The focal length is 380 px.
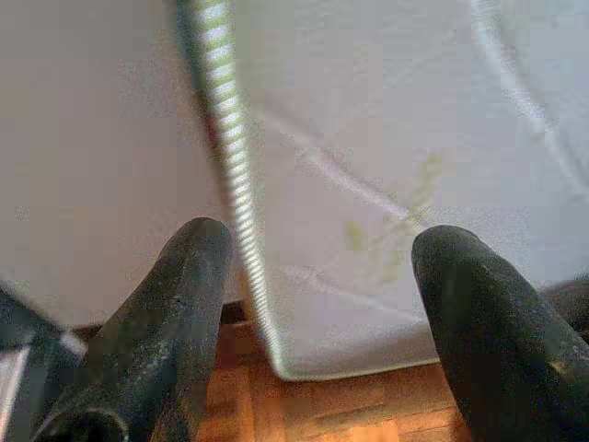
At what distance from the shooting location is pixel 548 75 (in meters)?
0.201

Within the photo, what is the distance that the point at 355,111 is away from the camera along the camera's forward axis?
0.675 feet

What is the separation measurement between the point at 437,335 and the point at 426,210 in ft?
0.688

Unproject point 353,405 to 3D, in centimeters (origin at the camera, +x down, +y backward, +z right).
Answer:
(30.4, -61.0, 9.4)

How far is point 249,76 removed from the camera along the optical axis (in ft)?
0.608

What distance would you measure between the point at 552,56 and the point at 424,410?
582mm

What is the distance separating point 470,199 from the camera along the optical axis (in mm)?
283

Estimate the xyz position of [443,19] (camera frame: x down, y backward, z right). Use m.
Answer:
(-0.094, -0.170, 0.068)

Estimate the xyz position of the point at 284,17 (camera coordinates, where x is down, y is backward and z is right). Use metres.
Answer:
(-0.090, -0.162, -0.005)

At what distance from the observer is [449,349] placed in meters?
0.083

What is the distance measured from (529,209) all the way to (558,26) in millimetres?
167

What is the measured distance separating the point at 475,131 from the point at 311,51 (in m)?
0.118

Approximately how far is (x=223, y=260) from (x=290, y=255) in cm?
22.5

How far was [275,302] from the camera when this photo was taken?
15.27 inches

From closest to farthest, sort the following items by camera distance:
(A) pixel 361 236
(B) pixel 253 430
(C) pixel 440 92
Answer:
1. (C) pixel 440 92
2. (A) pixel 361 236
3. (B) pixel 253 430

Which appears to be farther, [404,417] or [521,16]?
[404,417]

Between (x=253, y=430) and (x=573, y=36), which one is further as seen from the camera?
(x=253, y=430)

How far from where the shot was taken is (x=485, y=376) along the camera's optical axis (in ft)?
0.224

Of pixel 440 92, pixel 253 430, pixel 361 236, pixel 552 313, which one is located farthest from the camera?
pixel 253 430

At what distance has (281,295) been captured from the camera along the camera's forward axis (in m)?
0.375

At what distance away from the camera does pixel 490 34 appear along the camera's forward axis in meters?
0.178

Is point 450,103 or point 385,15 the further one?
point 450,103

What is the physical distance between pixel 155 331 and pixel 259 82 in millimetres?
154
